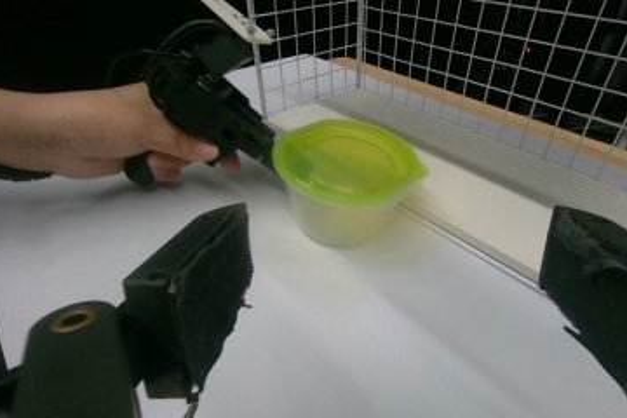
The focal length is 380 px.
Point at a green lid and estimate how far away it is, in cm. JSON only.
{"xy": [343, 161], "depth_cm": 31.2}
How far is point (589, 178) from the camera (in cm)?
35.4
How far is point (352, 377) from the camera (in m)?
0.211
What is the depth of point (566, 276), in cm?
8.4
